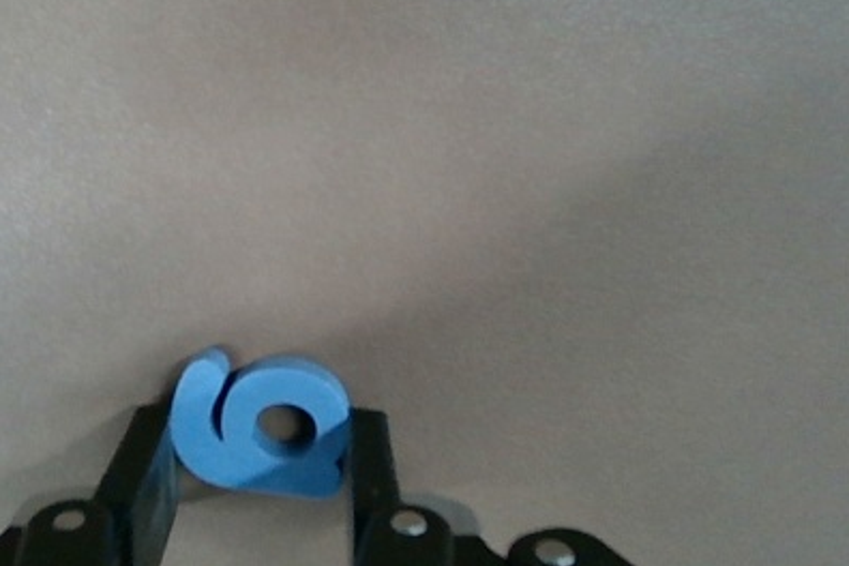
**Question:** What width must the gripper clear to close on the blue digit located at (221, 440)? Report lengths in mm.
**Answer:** 32

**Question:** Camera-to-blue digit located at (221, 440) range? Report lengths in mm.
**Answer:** 151

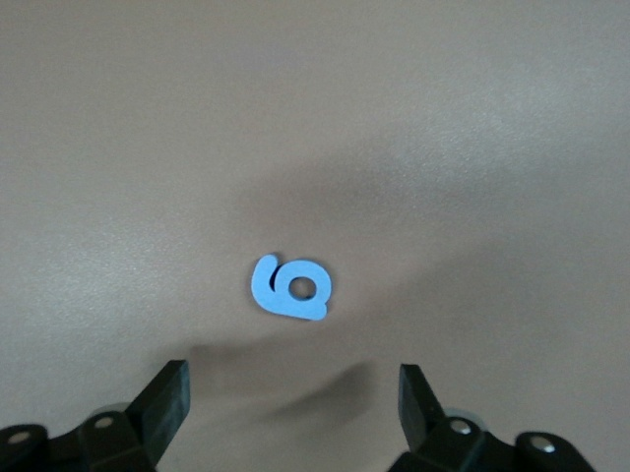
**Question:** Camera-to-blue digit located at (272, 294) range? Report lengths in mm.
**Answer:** 159

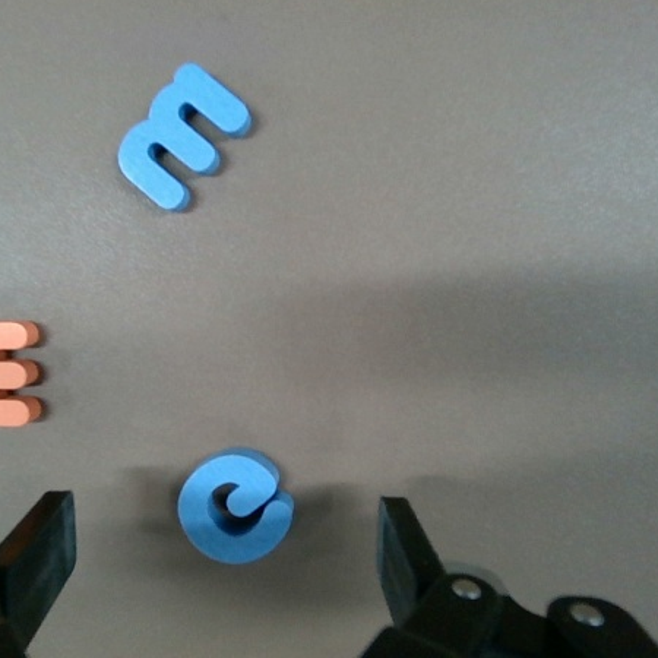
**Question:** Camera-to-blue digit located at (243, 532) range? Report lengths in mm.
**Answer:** 164

